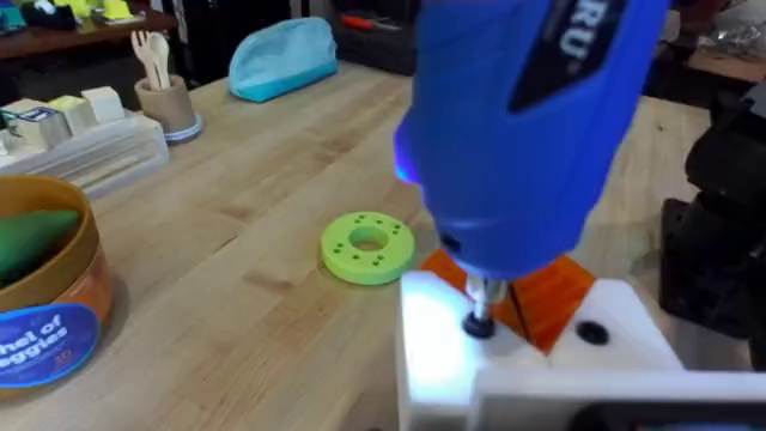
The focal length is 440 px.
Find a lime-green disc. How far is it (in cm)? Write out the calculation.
Location: (368, 240)
Edges: (321, 248), (414, 248)
Apparent span = 414 − 321 = 93 px
Real span ≈ 8.7 cm
Depth = focal length × real span / apparent span = 440 × 8.7 / 93 = 41.2 cm
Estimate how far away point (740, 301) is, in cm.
38.8
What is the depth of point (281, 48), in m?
0.699
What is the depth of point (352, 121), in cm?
65.6
